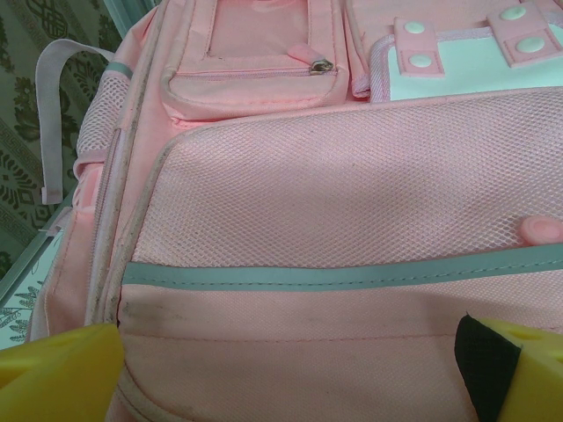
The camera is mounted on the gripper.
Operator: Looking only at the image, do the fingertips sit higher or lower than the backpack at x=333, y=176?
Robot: Lower.
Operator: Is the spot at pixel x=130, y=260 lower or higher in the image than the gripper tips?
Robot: Higher.
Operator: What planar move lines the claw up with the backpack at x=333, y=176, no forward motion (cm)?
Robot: Right by 2.1 centimeters; up by 1.7 centimeters.
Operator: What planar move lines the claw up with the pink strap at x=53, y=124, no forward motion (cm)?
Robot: Left by 22.4 centimeters; up by 0.5 centimeters.
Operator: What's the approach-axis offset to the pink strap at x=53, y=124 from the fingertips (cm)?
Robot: 25.7 centimeters.
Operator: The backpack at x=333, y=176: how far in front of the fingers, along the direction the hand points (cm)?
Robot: 8.2 centimeters.
